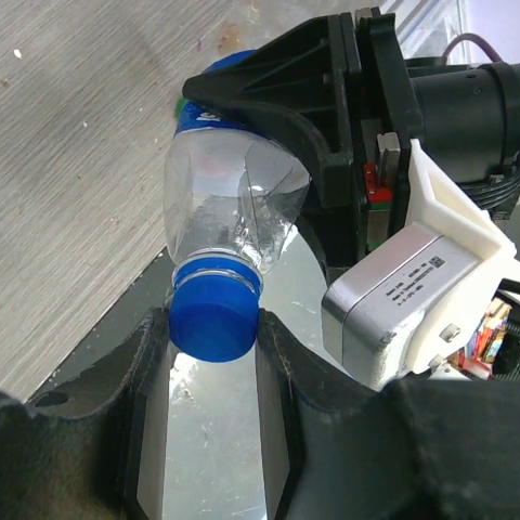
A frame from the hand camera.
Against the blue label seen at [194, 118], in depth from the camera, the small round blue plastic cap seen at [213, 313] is closer.
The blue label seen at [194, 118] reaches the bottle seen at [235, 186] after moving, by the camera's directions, 2 cm right, 4 cm down and 4 cm back.
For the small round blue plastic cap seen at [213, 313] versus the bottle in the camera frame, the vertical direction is down.
